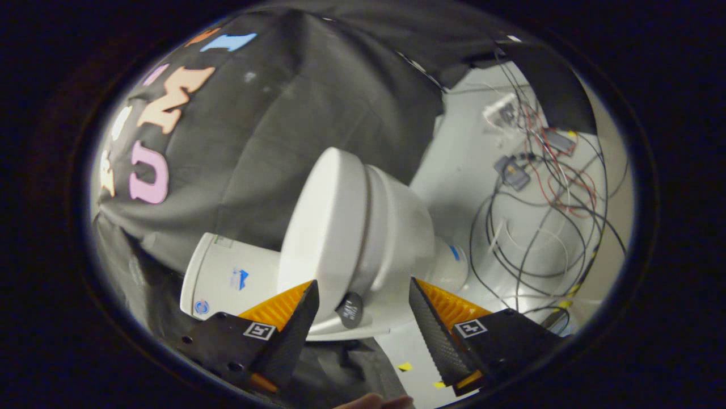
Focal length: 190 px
Which is farther from the spot the photo was taken from, the pale floor at [454, 171] or the spot at [279, 247]? Answer: the spot at [279, 247]
the toilet tank at [227, 281] or the black cloth wall at [295, 114] nearer to camera Answer: the toilet tank
Say the depth of the spot at [214, 204]. Answer: about 55.0 centimetres
Tell me the distance between the camera and the spot at [485, 258]. Answer: about 40.0 centimetres
Please report the distance between the lens and the spot at [375, 105]. Answer: about 62.5 centimetres
How far does the spot at [509, 159] lie from the point of view of this shot? Answer: about 40.0 centimetres
Does the camera see the spot at [365, 87] from a shorter distance than the spot at [479, 296]? (Y/N) Answer: N
How much is the distance from the toilet tank at [227, 281] to the black cloth wall at [295, 114]? Answer: about 65.9 centimetres
